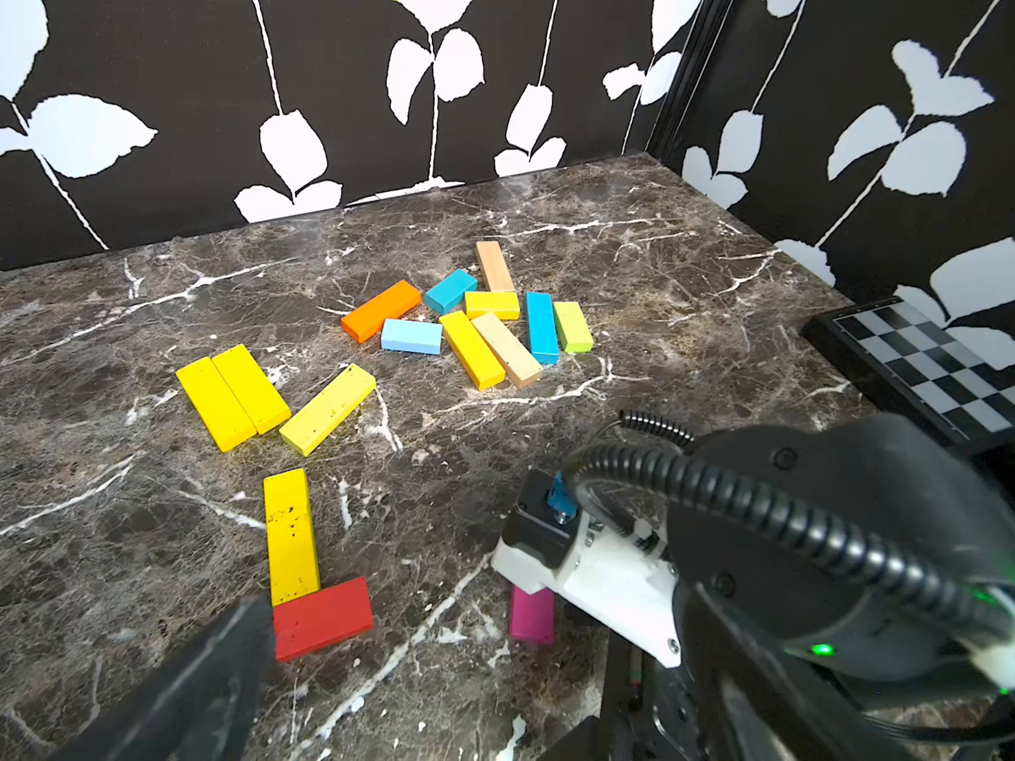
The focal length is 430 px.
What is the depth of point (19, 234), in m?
0.472
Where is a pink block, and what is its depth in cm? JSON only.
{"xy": [530, 606], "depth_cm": 29.2}
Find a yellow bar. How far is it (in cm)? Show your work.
Location: (348, 389)
Edge pixels: (291, 444), (365, 371)
Span in the image = sqrt((365 - 291)**2 + (444 - 371)**2) = 104 px
Physical span ~ 8.9 cm
Distance from the camera = focal length * physical span / span in the image = 430 * 8.9 / 104 = 36.8 cm
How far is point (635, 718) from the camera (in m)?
0.174
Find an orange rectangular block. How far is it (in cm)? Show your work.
Location: (399, 299)
Edge pixels: (348, 333), (416, 288)
Span in the image = sqrt((416 - 348)**2 + (333 - 288)**2) = 82 px
Physical span ~ 9.2 cm
Distance from the camera = focal length * physical span / span in the image = 430 * 9.2 / 82 = 48.2 cm
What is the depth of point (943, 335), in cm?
49.9
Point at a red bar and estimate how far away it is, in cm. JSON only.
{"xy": [327, 616], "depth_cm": 27.7}
